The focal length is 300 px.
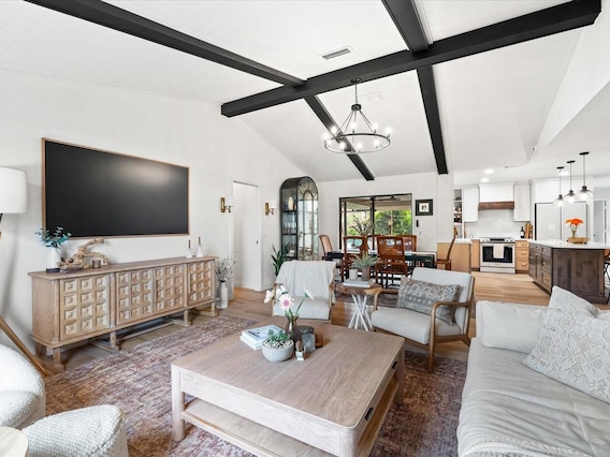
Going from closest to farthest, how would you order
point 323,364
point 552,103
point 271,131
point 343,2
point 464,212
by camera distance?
point 323,364, point 343,2, point 552,103, point 271,131, point 464,212

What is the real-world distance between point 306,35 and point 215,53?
0.90 metres

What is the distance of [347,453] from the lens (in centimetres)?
123

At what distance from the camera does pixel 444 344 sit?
10.7 feet

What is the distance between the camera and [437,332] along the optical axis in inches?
103

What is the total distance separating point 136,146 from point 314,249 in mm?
4316

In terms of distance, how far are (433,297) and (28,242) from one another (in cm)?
387

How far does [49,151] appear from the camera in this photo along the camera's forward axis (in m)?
2.91

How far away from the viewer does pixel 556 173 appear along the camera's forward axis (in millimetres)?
7032

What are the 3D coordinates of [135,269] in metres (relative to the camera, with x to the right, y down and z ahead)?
(-1.82, 0.45, 3.19)

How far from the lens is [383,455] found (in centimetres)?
164

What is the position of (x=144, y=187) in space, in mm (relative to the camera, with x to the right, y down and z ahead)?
(-2046, -525, 3771)

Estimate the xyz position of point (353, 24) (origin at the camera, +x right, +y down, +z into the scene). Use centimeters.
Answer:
(45, -188, 278)

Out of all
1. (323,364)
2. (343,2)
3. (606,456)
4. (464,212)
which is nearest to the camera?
(606,456)

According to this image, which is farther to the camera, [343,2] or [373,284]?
[373,284]

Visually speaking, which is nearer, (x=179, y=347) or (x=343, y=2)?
(x=343, y=2)

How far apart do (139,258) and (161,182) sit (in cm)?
102

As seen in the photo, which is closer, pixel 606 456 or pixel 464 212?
pixel 606 456

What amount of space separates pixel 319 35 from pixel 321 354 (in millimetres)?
2830

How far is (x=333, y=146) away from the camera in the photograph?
5.15 metres

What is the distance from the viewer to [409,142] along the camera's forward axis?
5589 millimetres

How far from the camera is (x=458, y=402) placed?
2124 millimetres

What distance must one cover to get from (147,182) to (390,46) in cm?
331
